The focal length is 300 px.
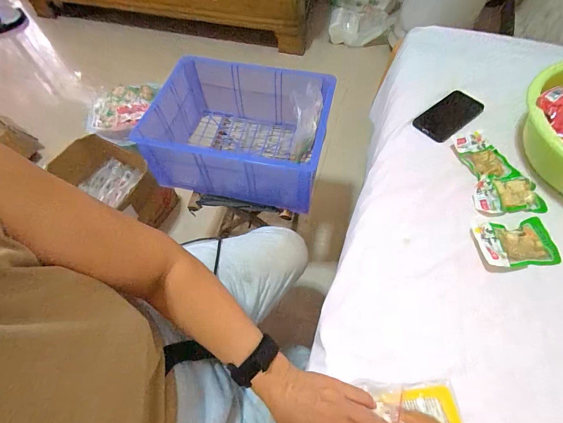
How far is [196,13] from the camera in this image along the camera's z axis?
1.678m

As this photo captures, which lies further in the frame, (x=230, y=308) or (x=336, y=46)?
(x=336, y=46)

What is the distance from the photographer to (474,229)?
19.18 inches

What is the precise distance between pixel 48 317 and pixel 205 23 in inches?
75.29

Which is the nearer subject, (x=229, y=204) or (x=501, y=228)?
(x=501, y=228)

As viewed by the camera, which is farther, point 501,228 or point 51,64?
point 51,64

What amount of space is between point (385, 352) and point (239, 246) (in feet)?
0.960

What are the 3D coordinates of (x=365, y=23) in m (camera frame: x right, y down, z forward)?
(0.448, -1.007, 1.595)

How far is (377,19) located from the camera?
1.608 m

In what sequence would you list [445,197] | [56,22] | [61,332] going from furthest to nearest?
[56,22] > [445,197] > [61,332]

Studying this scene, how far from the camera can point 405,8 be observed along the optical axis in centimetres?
172.7

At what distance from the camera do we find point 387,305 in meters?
0.463

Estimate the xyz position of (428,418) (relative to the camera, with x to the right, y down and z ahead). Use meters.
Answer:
(0.176, 0.247, 0.356)

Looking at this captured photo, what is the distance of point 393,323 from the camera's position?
0.444 meters

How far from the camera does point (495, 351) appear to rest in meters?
0.419

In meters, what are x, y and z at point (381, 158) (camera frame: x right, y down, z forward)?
(0.209, -0.112, 0.624)

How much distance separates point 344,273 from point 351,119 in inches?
38.53

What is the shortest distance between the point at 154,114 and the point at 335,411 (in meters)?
0.685

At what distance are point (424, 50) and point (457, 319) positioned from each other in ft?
2.389

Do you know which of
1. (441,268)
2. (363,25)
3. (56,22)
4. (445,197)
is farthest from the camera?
(56,22)

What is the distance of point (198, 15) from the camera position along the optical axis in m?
1.667

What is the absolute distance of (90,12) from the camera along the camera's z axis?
5.819ft

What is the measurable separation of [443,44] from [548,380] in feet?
2.535
